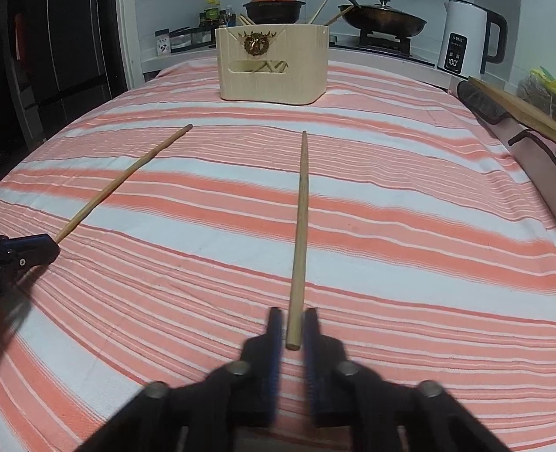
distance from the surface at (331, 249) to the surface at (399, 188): 3.7 inches
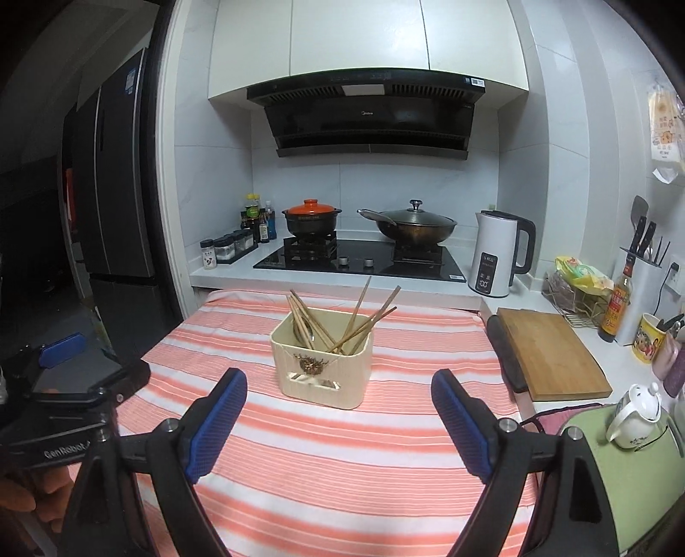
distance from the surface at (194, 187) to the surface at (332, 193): 26.2 inches
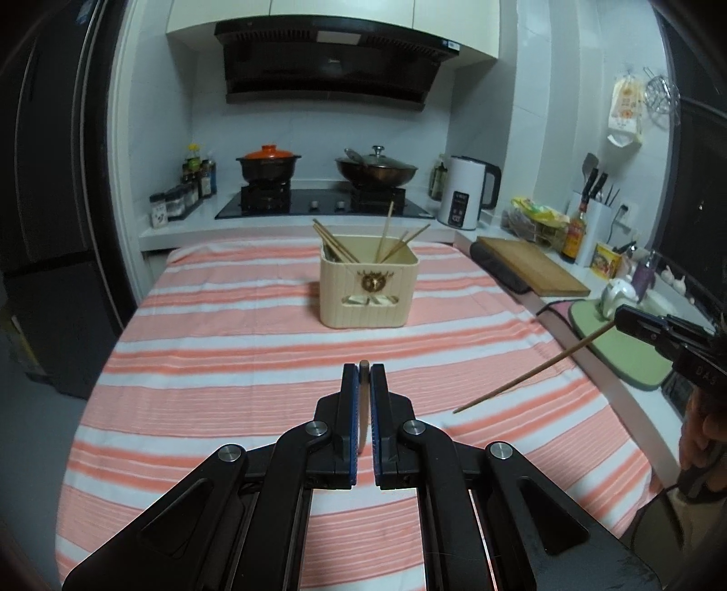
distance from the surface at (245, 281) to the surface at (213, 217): 15.2 inches
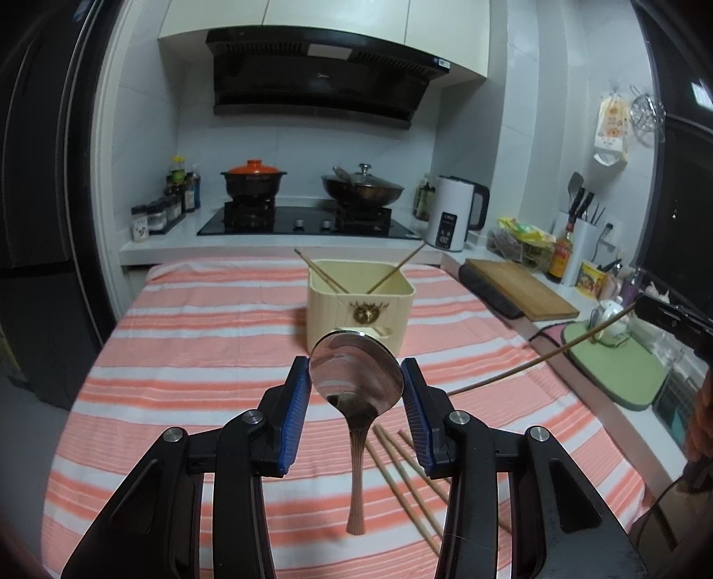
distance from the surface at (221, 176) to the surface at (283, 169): 11.6 inches
